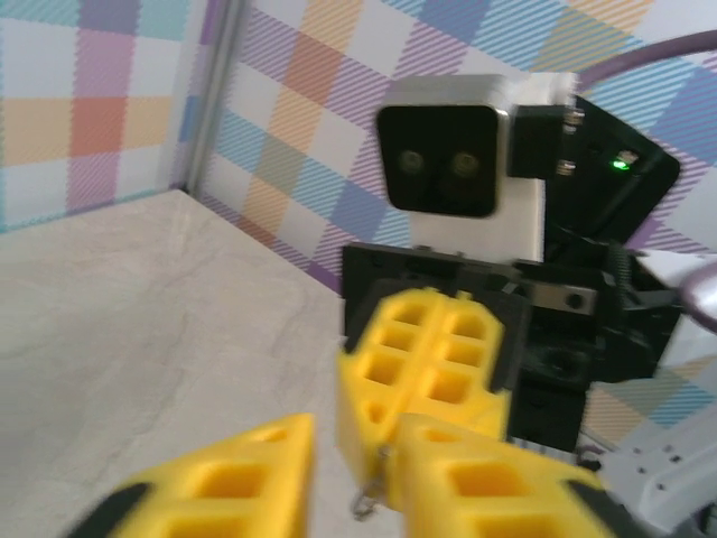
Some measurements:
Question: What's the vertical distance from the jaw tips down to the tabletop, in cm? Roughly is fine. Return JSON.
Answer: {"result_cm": 34}

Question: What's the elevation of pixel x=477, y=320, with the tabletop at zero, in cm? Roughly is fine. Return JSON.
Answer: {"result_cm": 35}

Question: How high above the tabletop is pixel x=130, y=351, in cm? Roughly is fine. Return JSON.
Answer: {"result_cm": 0}

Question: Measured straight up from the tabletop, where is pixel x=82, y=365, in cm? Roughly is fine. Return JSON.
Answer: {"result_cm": 0}

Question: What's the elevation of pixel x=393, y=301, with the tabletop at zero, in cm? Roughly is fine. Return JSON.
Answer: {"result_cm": 34}

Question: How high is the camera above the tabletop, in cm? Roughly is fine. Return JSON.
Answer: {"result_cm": 41}

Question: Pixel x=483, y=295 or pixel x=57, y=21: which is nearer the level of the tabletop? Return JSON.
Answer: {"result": "pixel x=57, y=21"}

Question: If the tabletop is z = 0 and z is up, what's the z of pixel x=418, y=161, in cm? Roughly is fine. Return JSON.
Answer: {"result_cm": 38}

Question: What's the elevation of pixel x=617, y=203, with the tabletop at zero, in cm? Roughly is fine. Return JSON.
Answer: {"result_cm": 39}

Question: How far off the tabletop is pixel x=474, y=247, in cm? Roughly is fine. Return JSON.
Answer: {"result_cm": 36}

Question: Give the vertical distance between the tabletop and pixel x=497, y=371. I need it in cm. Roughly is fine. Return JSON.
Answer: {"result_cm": 35}

